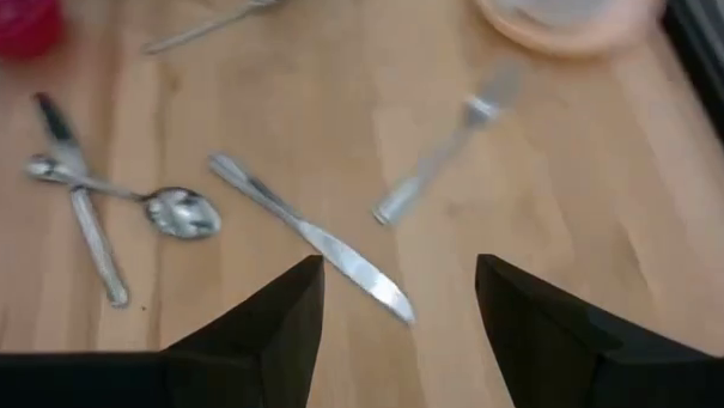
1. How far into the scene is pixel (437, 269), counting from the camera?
about 30.2 centimeters
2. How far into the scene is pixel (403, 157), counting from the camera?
about 33.5 centimeters
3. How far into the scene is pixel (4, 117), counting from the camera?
about 34.7 centimeters
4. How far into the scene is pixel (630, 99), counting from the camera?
about 35.7 centimeters
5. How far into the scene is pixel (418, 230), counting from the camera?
about 31.2 centimeters
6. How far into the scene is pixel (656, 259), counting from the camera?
about 30.4 centimeters
